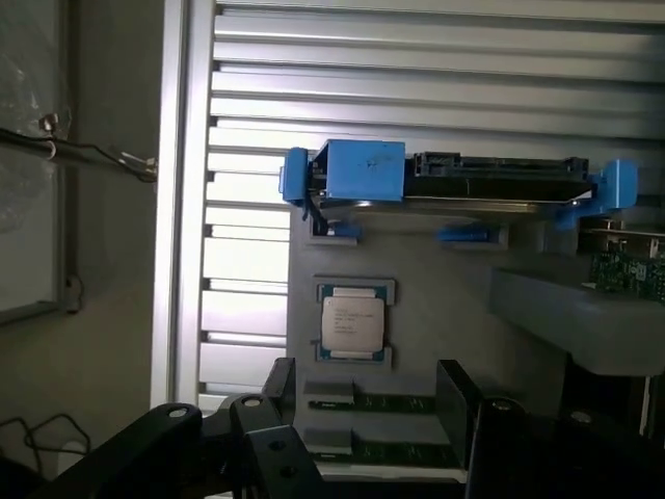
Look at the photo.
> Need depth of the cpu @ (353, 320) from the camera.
28.0 cm
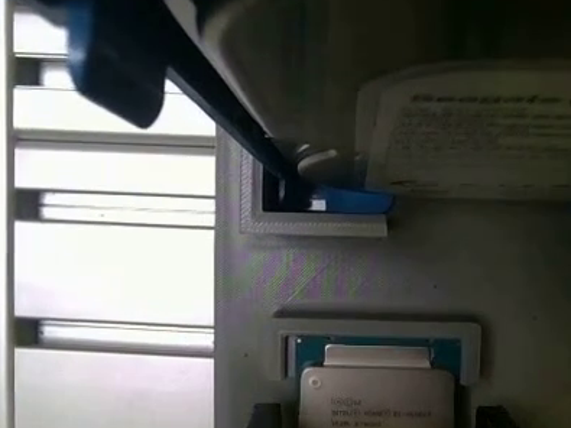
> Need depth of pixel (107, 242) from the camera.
17.9 cm
